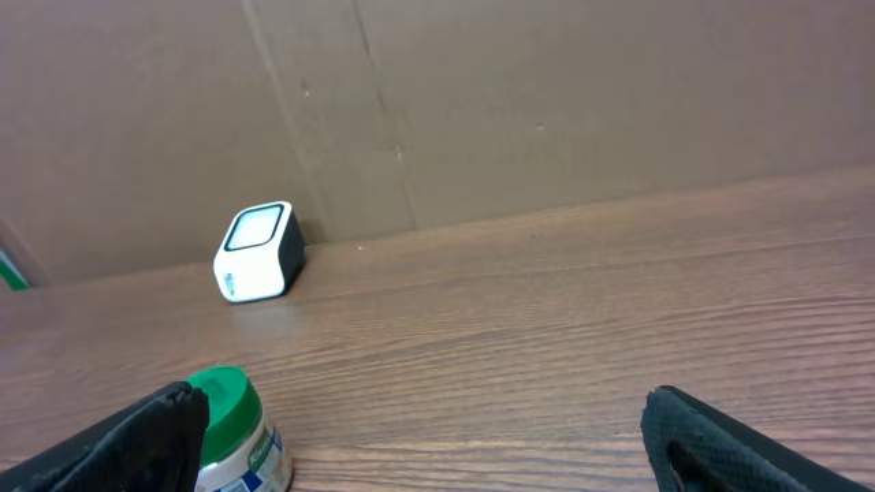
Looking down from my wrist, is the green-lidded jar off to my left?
Yes.
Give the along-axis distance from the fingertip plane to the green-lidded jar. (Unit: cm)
The green-lidded jar is 11.4 cm ahead.
